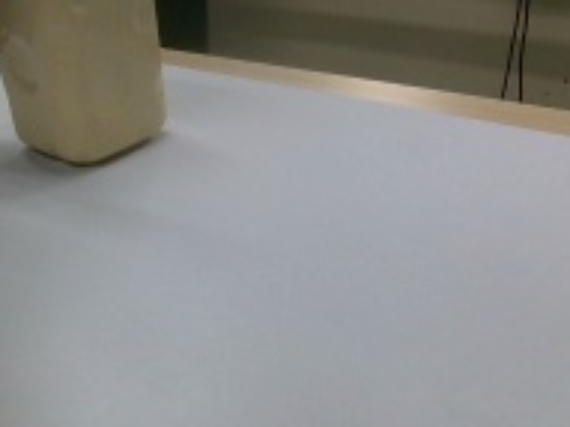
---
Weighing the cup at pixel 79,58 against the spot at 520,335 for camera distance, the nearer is the spot at 520,335.
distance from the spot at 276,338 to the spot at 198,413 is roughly 4.6 centimeters
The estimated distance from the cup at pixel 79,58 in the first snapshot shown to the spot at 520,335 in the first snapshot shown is 26.2 centimeters.
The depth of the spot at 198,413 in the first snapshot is 21.3 centimeters.
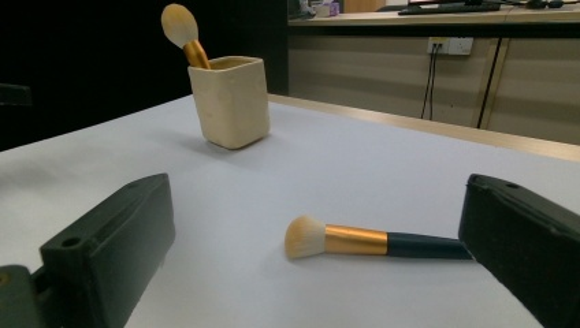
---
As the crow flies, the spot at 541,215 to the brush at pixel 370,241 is 16.6 centimeters.
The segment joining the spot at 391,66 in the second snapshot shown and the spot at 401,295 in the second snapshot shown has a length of 142.9 centimeters.
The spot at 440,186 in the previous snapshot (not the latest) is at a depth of 35.4 centimeters.
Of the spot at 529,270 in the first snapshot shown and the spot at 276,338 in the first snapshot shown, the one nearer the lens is the spot at 276,338 in the first snapshot shown.
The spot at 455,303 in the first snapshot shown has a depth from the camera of 26.4 centimeters.
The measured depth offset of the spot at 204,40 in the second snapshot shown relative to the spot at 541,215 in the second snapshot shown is 97.1 centimeters.
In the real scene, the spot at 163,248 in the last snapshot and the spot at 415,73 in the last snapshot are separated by 151.5 centimeters, point to point.
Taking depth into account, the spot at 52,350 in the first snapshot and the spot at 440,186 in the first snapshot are 21.5 centimeters apart.
